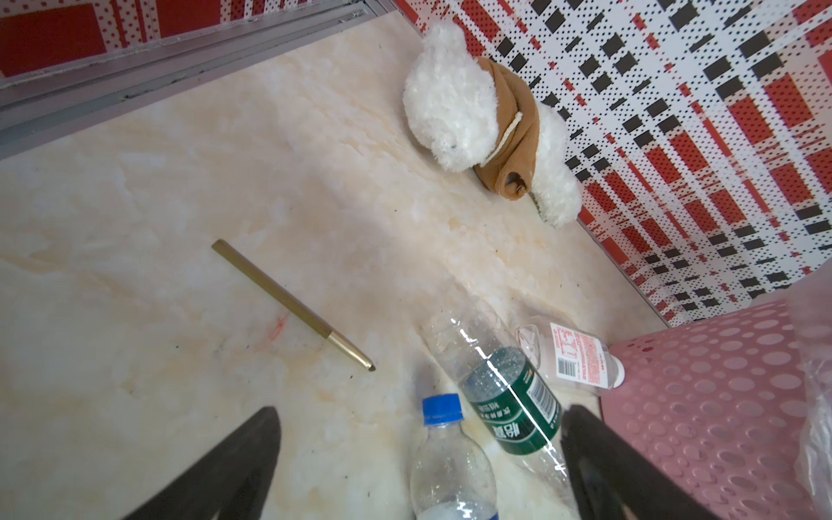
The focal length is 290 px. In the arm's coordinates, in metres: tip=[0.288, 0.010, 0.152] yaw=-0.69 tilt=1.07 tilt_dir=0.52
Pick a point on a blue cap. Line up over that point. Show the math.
Blue cap: pixel (440, 407)
Going straight down, the gripper lands at: (309, 425)
Offset right in the image ≈ 0.087 m
Offset up in the image ≈ 0.011 m
Image right, in the arm's axes = (cos(yaw), sin(yaw)) = (cos(-0.69), sin(-0.69)) = (0.771, -0.637)
Image up, in the arm's axes = (-sin(yaw), cos(yaw)) = (0.637, 0.771)
Move = offset right * image right + offset up * image up = 0.087 * (0.771, -0.637) + 0.011 * (0.637, 0.771) = (0.074, -0.047) m
Target = tip + move = (0.288, 0.010) + (0.074, -0.047) = (0.362, -0.037) m
Length of the move = sqrt(0.074^2 + (-0.047)^2) = 0.088 m
Lined up before moving (within 0.02 m)? 0.088 >= 0.02, so no
